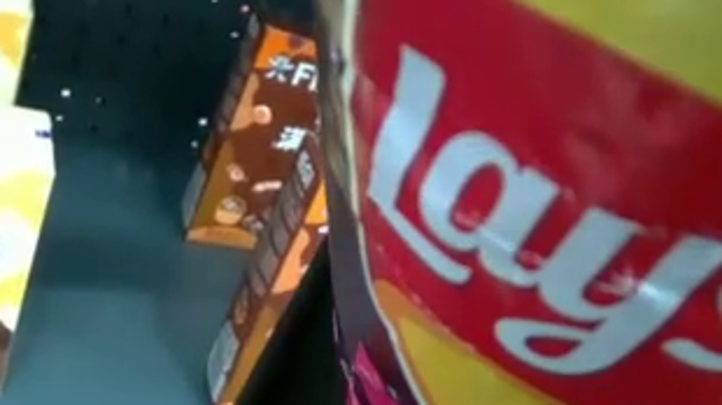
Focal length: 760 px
Determine the distance from pixel (376,310) to pixel (215,161). (in centimetres) Round it. Tell me briefly.
Straight line: 46 centimetres.

Determine the distance from pixel (632,147) to pixel (157,219). (in centimetres) Round it. Tell me briefly.
Straight line: 52 centimetres.

Determine the distance from pixel (415,115) to pixel (234,136). (in centimetres) Round it. Tell me briefly.
Straight line: 46 centimetres.

